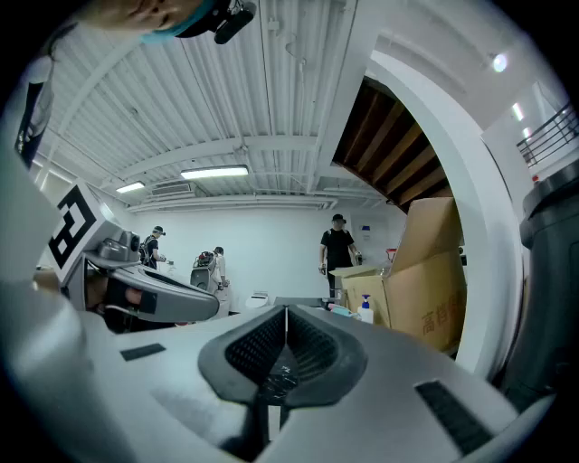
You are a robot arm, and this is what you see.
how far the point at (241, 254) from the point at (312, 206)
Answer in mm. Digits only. 1901
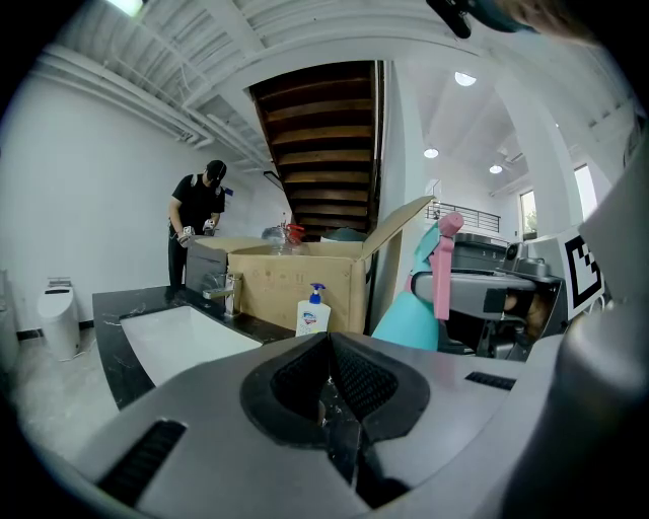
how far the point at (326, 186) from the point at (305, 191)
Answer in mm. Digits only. 346
